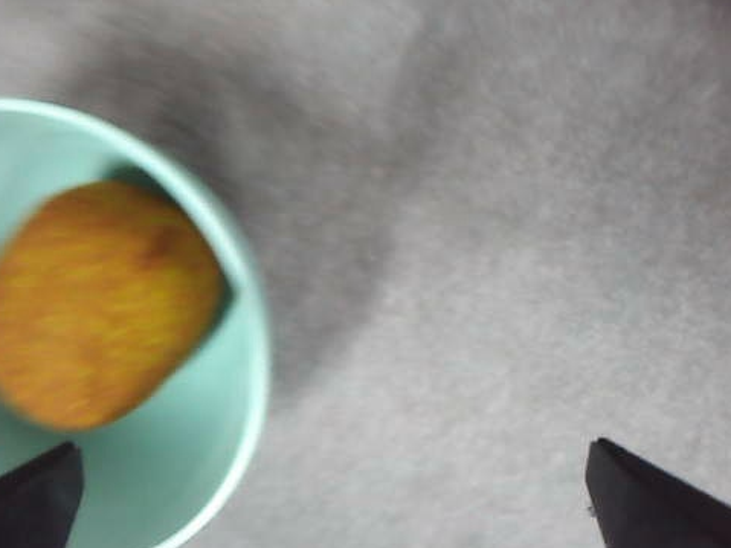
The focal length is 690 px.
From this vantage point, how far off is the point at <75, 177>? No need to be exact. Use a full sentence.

Along the camera's viewing axis, the point at <75, 177> is 0.19 m out.

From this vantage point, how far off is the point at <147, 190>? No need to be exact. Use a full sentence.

Along the camera's viewing axis, the point at <147, 190> is 0.19 m out.

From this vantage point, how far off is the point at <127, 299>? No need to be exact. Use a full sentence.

Along the camera's viewing axis, the point at <127, 299> is 0.17 m out.

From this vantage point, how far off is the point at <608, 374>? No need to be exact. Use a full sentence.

Along the camera's viewing axis, the point at <608, 374> is 0.20 m out.

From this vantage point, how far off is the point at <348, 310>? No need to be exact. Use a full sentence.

Along the camera's viewing axis, the point at <348, 310> is 0.21 m out.

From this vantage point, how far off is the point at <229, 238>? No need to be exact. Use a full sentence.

Along the camera's viewing axis, the point at <229, 238> is 0.16 m out.

